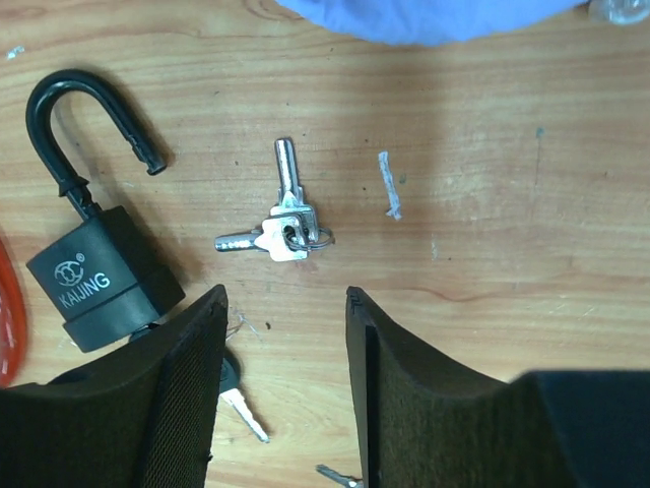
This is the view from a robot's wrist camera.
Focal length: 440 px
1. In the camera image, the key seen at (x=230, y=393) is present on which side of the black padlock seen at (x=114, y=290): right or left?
Right.
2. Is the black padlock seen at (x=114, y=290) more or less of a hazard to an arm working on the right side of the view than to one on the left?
Less.
